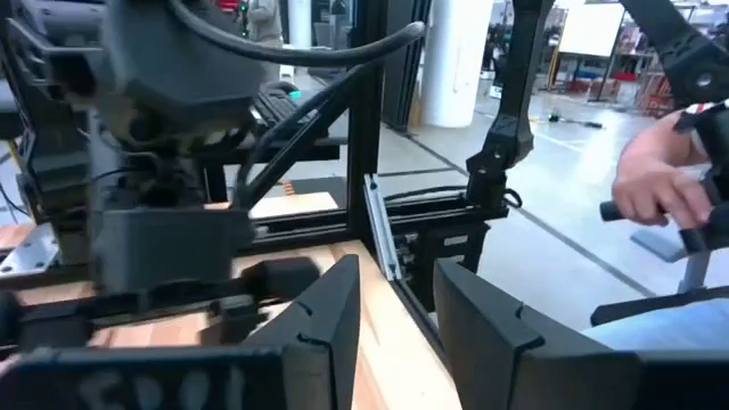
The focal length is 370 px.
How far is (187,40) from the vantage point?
158 millimetres

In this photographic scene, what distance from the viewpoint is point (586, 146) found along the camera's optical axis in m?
4.395

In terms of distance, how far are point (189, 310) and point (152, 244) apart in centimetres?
7.2

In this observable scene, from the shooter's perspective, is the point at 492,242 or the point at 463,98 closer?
the point at 492,242

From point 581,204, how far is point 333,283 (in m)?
3.296

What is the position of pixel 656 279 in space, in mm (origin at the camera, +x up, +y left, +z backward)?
(-398, -1618, -2042)

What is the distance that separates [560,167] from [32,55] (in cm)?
404.0

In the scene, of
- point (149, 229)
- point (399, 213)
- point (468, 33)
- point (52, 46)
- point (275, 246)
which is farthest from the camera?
point (468, 33)

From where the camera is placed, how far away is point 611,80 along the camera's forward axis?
5.199 m

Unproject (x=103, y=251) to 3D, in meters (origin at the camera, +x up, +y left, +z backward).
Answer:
(-0.019, 0.117, -0.162)

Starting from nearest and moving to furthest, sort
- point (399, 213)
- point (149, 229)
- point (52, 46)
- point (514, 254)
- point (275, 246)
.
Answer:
point (149, 229) → point (52, 46) → point (275, 246) → point (399, 213) → point (514, 254)

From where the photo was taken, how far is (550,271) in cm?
206.5

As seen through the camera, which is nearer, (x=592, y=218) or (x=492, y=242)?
(x=492, y=242)

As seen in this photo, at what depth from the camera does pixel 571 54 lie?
4986 mm

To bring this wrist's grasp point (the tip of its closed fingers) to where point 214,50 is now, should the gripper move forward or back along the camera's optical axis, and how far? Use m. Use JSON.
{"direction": "forward", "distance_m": 0.054}

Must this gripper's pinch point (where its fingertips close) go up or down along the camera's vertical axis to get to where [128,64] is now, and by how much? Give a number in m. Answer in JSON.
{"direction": "up", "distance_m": 0.076}

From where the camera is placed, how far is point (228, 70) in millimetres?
166

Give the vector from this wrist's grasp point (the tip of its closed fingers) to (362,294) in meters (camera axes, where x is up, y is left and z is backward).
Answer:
(-0.088, 0.016, -0.350)

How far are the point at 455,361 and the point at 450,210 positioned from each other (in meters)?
0.567

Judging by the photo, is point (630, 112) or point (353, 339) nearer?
point (353, 339)

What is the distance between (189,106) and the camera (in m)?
0.155

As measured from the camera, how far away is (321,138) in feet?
2.672

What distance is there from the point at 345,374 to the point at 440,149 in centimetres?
382.2

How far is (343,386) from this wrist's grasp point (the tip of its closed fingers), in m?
0.041

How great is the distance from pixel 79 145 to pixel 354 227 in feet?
1.154

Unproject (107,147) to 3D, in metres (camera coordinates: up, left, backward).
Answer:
(0.033, 0.139, -0.195)

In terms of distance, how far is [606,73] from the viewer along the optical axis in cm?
496.4
